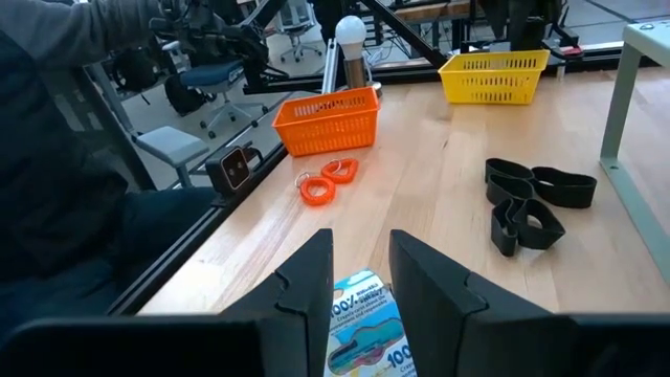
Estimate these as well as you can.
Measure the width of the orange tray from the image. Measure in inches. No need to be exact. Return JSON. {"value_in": 5}
